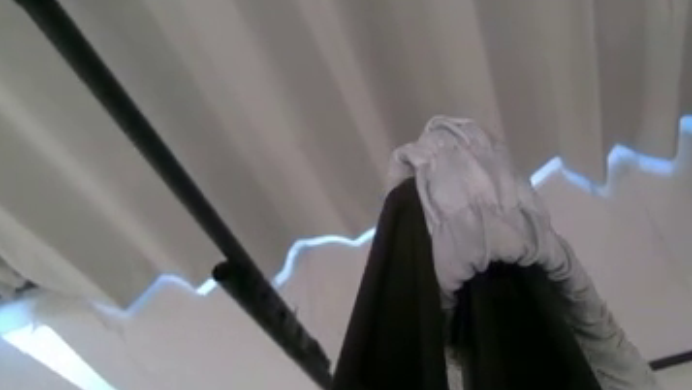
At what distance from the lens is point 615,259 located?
1314 mm

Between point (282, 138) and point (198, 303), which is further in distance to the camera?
point (198, 303)

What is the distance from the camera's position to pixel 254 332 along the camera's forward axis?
1.492m

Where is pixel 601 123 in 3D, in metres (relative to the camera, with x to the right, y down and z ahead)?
(0.544, -0.150, 1.302)

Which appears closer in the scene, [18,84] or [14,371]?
[18,84]

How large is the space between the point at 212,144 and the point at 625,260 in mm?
903

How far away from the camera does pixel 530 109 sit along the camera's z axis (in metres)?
1.328

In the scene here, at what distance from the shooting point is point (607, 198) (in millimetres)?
1409

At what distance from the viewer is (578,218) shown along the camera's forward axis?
1405 millimetres

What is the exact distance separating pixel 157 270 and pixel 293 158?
545 millimetres

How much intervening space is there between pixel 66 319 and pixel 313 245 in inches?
27.33

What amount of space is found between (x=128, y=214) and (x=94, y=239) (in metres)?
0.135

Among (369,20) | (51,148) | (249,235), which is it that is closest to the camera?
(369,20)

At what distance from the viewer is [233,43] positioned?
3.721 ft

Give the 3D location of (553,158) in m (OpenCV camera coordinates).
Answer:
(0.491, -0.084, 1.453)

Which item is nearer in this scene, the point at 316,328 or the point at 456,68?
the point at 456,68

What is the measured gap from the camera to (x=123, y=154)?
4.266ft

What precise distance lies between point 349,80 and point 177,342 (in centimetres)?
78.9

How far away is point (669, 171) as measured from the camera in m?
1.401

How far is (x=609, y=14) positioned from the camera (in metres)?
1.138

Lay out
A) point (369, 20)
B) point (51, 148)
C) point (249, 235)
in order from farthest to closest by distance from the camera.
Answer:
point (249, 235) → point (51, 148) → point (369, 20)

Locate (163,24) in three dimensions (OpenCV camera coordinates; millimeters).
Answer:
(-309, -291, 1106)

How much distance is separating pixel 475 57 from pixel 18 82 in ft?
2.727
